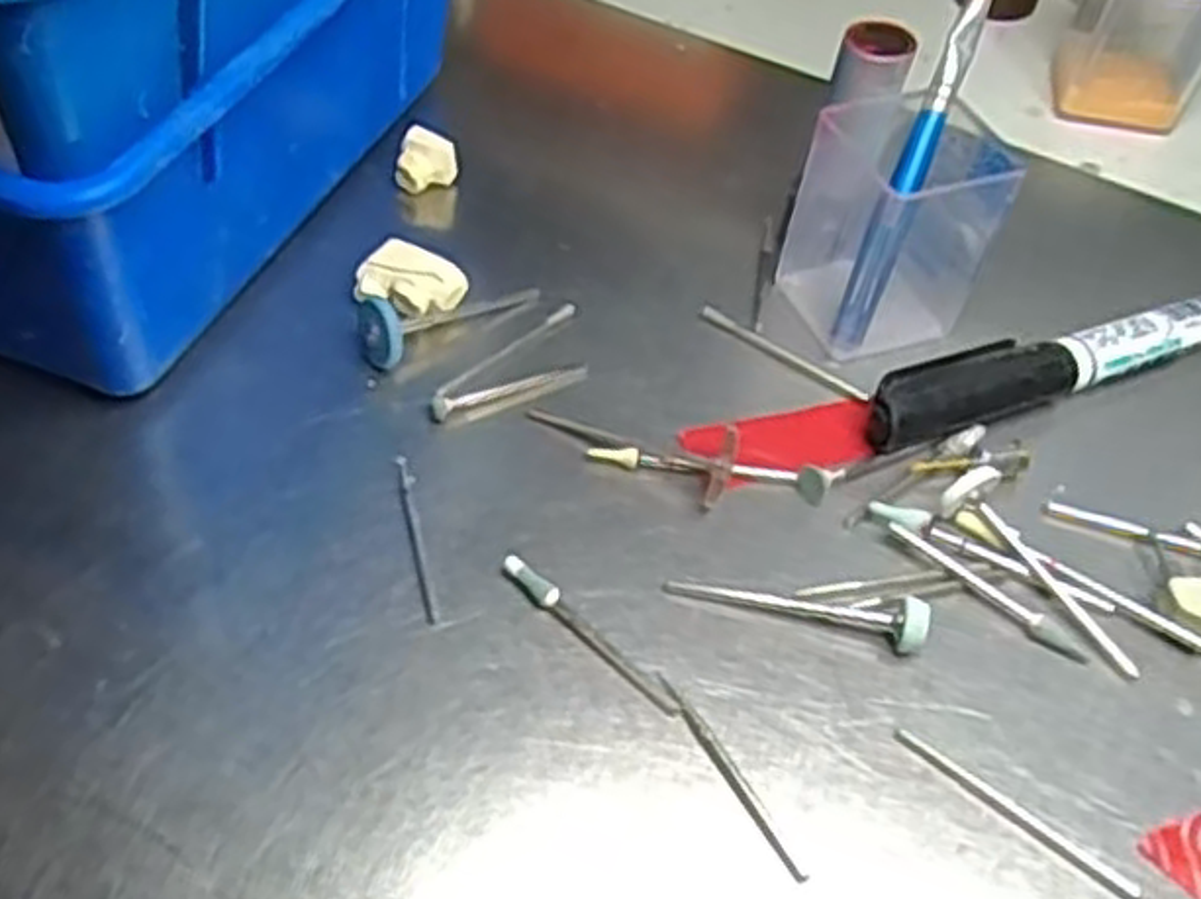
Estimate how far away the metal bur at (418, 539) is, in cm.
24.2
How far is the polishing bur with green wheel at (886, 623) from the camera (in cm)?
22.9
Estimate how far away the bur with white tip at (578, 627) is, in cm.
22.6
